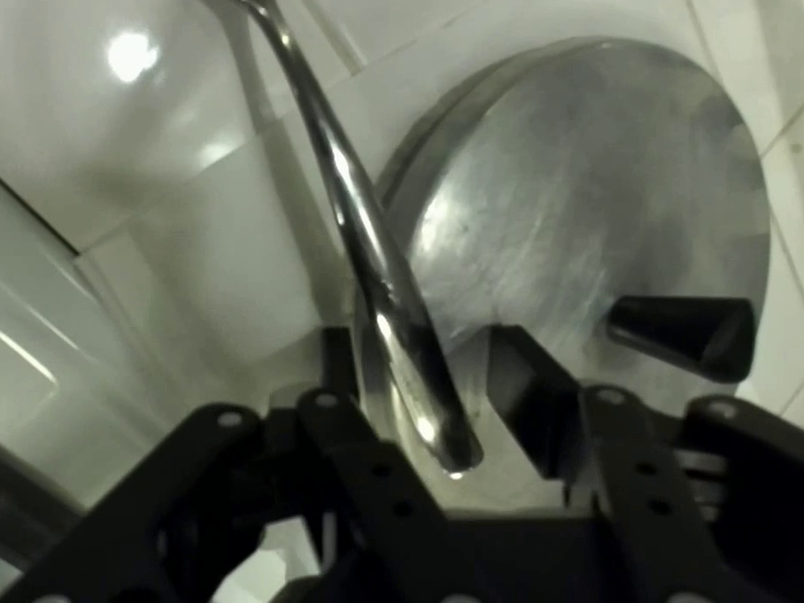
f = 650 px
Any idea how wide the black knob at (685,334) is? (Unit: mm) 19 mm
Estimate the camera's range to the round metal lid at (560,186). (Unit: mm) 172 mm
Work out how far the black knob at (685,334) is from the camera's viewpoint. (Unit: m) 0.169 m
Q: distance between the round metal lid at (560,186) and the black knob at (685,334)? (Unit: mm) 50 mm
